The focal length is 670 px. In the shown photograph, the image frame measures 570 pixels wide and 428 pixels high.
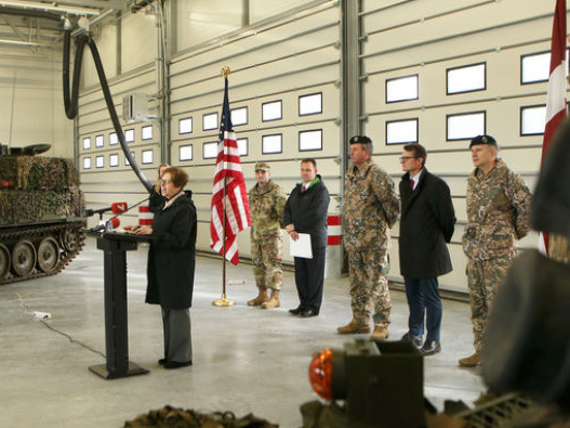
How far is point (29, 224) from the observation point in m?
10.1

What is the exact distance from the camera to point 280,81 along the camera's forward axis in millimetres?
11381

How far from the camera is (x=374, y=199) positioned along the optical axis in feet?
19.9

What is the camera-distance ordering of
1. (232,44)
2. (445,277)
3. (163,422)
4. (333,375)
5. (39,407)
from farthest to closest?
(232,44), (445,277), (39,407), (163,422), (333,375)

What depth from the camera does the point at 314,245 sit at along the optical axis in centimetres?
712

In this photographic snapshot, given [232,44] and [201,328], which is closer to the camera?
[201,328]

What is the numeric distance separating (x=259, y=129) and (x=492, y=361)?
1139 centimetres

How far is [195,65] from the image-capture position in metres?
13.9

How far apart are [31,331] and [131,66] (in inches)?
474

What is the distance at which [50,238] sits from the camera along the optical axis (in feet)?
34.5

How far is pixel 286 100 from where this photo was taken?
1124 centimetres

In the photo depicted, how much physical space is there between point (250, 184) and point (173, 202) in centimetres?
748

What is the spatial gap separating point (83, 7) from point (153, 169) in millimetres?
4396

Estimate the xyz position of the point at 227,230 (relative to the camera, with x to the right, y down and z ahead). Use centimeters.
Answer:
(-65, 18, 757)

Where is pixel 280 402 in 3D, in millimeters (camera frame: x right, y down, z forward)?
(-30, 1193, 4272)

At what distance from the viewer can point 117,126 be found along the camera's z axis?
14.9 meters

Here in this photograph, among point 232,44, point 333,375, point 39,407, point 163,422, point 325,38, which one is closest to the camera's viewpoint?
point 333,375

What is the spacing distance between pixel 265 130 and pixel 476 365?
7394 mm

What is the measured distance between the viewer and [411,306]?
5688mm

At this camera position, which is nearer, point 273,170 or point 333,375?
point 333,375

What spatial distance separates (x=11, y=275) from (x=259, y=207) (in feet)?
14.7

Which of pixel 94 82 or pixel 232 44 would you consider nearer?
pixel 232 44

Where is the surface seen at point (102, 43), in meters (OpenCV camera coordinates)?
(-5.28, -4.91, 19.02)
